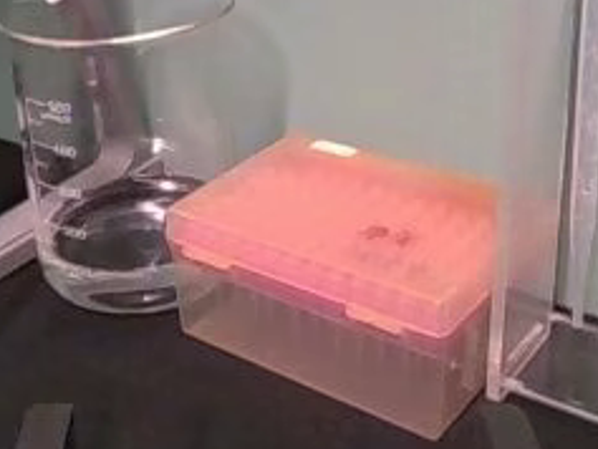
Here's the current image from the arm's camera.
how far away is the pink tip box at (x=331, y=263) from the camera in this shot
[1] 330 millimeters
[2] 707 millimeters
1
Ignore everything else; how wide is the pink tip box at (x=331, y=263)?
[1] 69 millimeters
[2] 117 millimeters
2
